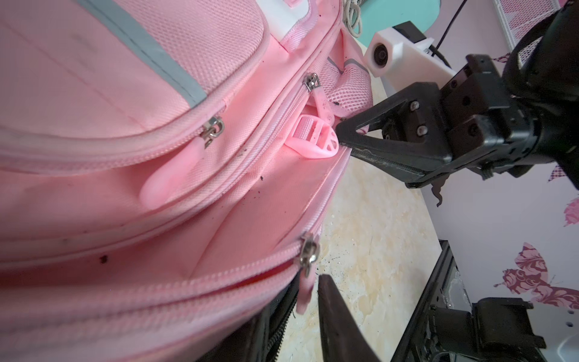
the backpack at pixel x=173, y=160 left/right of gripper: left
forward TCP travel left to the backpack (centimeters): 1
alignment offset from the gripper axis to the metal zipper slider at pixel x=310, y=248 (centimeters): 1 right and 2 up
